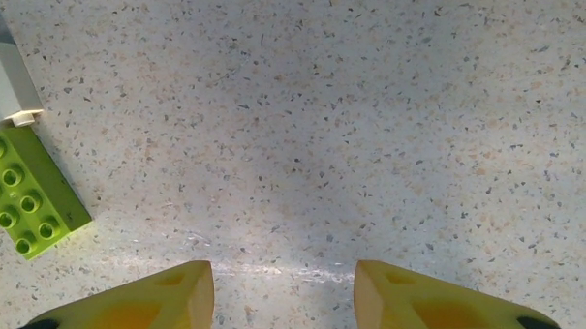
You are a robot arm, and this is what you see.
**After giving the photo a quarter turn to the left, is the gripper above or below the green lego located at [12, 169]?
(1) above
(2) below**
1

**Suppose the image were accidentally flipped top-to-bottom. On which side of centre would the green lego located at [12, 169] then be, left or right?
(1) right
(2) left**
2

